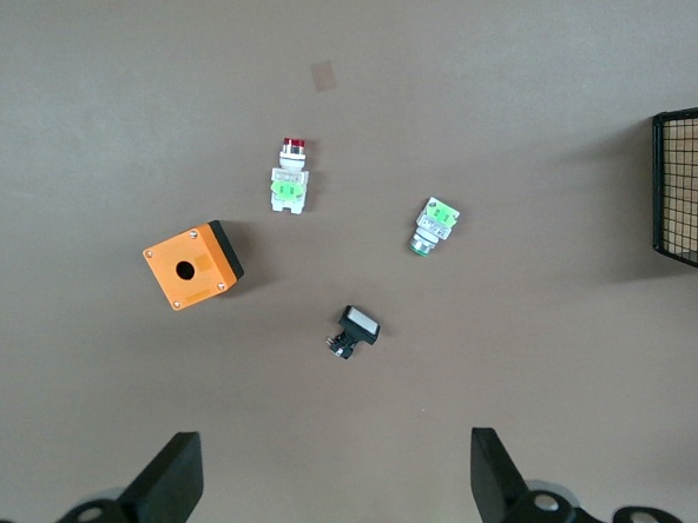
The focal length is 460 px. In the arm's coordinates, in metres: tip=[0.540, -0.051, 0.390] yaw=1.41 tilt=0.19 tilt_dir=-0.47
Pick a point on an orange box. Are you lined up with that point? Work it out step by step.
Orange box: pixel (195, 265)
Where the gripper would land: (378, 230)
Error right in the picture ≈ -0.200 m
Error up in the picture ≈ -0.024 m
Picture right, in the arm's axes = (cos(yaw), sin(yaw)) = (cos(1.41), sin(1.41)) = (0.160, 0.987)
Picture up, in the arm's axes = (-sin(yaw), cos(yaw)) = (-0.987, 0.160)
Move = error right * picture right + error up * picture up = -0.200 * (0.160, 0.987) + (-0.024) * (-0.987, 0.160) = (-0.008, -0.201) m
Goal = tip + move = (0.540, -0.051) + (-0.008, -0.201) = (0.532, -0.252) m
Length of the move = sqrt((-0.008)^2 + (-0.201)^2) = 0.201 m
Lined up (within 0.02 m)? 0.201 >= 0.02, so no
